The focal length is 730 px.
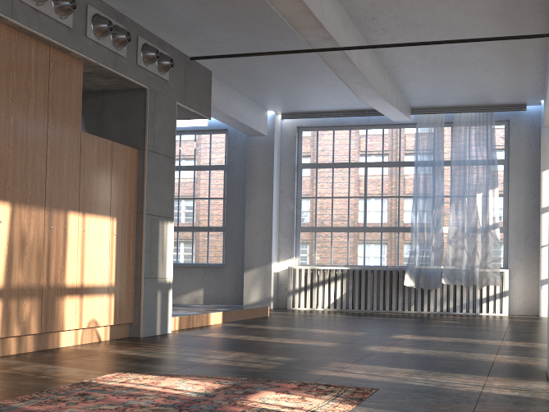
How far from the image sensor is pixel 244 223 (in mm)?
15336

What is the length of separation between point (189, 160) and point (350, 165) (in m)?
3.55

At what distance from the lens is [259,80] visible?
1250 centimetres

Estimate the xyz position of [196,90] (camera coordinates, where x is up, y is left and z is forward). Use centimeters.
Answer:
(143, 96, 935)

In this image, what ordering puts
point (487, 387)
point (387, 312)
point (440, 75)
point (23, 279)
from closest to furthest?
point (487, 387) → point (23, 279) → point (440, 75) → point (387, 312)

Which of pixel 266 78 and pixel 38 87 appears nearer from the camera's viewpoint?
pixel 38 87

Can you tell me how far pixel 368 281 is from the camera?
14.0 metres

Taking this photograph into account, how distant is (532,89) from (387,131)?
3134 millimetres

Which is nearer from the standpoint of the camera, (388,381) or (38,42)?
(388,381)

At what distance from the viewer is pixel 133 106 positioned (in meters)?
8.27

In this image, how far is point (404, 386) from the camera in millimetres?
4600

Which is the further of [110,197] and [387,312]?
[387,312]

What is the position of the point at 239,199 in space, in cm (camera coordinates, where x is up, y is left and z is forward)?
(14, 73, 1544)

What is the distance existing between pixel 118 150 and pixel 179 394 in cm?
415

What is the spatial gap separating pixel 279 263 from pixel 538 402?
11.1 meters

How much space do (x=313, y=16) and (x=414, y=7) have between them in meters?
1.58

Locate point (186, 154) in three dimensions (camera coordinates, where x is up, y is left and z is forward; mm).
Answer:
(1081, 1851, 15903)

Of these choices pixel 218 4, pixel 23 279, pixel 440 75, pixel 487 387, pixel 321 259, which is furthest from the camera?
pixel 321 259

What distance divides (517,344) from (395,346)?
4.67 ft

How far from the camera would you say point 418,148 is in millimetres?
13977

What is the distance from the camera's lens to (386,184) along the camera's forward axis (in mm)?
14376

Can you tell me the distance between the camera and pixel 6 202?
623 centimetres

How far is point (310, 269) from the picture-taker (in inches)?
571
